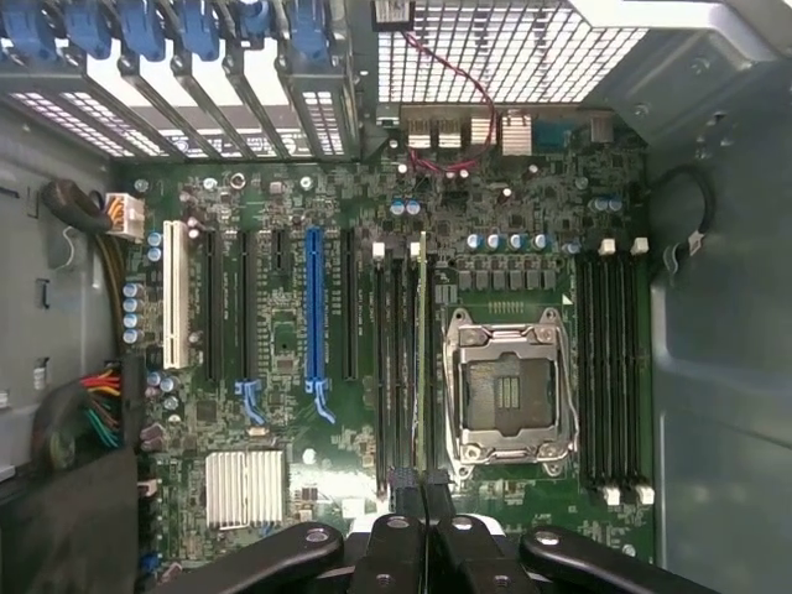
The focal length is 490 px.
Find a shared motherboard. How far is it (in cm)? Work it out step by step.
Pixel: (342, 324)
Edge pixels: (146, 363), (648, 344)
Span in the image = sqrt((648 - 146)**2 + (363 - 344)**2) = 502 px
Physical span ~ 30.7 cm
Distance from the camera = focal length * physical span / span in the image = 490 * 30.7 / 502 = 30.0 cm
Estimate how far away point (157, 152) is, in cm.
27.9
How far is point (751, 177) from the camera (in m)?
0.217
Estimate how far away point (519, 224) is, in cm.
30.2
